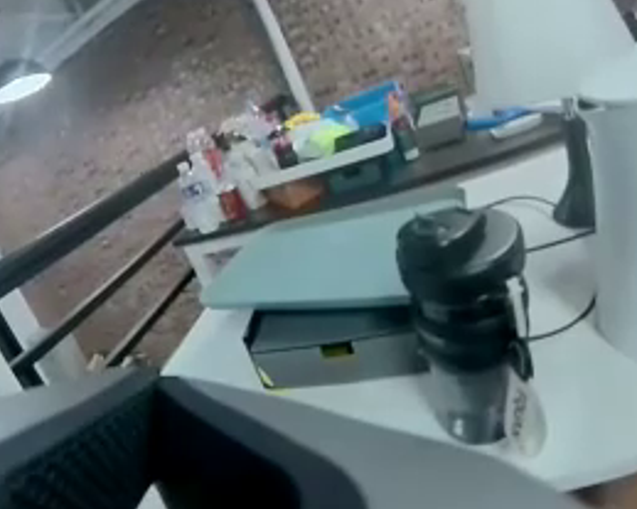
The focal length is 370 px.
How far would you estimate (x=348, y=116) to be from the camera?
1052 millimetres

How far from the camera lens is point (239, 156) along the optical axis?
1.161m

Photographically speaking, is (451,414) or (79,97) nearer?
(451,414)

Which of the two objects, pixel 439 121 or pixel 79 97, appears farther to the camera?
pixel 79 97

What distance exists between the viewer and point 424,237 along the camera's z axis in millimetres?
252

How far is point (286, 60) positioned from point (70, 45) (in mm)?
2319

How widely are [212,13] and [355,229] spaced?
3017mm

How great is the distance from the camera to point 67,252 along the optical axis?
2.622 ft

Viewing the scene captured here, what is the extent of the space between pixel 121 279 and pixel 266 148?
59.6cm

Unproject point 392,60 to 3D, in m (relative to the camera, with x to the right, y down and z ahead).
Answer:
(0.656, -1.454, 2.782)

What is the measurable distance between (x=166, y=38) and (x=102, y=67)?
81.7cm

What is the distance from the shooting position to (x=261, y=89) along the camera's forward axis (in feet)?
9.604

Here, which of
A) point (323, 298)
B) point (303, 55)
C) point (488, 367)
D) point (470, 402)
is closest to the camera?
point (488, 367)

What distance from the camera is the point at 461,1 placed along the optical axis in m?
2.535

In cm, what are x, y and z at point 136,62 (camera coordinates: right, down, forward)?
(-161.4, -180.8, 287.5)

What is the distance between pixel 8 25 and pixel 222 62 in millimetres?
2301

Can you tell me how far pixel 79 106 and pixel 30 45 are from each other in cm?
98.8

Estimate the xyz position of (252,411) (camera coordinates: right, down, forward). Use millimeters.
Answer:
(-15, 41, 95)

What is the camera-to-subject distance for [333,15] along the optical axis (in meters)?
2.648

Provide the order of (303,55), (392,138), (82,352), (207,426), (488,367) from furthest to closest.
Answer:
(82,352) > (303,55) > (392,138) > (488,367) > (207,426)

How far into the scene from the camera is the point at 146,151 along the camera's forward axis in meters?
3.285

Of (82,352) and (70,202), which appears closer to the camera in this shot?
(70,202)

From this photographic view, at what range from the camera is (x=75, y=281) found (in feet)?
13.760
